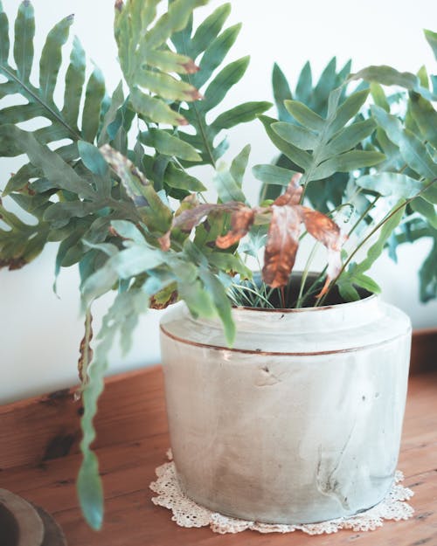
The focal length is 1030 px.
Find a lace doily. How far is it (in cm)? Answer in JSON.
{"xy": [236, 526], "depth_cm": 83.8}
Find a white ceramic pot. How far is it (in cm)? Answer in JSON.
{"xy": [287, 409], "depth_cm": 80.0}
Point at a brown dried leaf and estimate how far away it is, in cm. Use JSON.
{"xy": [280, 245], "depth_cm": 70.8}
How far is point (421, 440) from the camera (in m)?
1.019
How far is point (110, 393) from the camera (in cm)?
102.8
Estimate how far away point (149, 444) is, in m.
1.035
